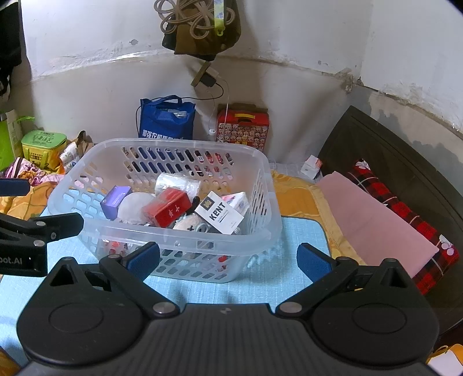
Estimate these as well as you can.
Which half of the photo would a careless crop have to discard to lose the round white pouch, left or right?
[A] left [B] right
A
If this photo were mirrored by mistake, on which side of the white KENT pack would the round white pouch appear, left or right?
[A] left [B] right
B
Mirror this picture across its vertical midline: is the purple box located at (114, 200) now left or right of centre?
[A] left [B] right
B
